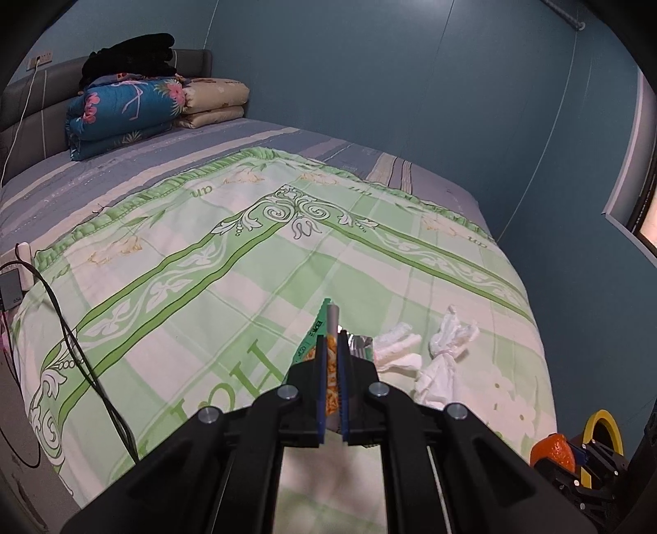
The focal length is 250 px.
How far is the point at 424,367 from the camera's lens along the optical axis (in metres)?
0.293

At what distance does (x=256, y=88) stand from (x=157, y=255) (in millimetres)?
1798

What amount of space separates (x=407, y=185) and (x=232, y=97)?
4.341 feet

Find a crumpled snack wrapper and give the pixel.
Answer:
[331,370]

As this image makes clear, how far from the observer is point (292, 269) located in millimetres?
380

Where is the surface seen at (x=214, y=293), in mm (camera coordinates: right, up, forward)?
(-151, -19, 309)

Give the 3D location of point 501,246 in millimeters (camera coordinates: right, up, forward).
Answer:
(1146, 217, 1388)

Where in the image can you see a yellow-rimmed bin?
(604, 427)

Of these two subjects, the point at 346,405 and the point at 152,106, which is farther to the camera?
the point at 152,106

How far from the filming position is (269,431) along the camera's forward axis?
6.2 cm

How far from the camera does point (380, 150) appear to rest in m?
1.464

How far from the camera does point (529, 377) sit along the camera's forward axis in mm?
286

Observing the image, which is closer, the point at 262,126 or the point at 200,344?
the point at 200,344

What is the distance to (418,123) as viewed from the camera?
1270 millimetres

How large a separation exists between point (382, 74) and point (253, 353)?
1664mm

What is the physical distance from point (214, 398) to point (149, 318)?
0.431 ft

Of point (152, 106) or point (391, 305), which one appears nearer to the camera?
point (391, 305)

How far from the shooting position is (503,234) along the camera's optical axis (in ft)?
4.624

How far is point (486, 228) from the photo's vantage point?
897mm
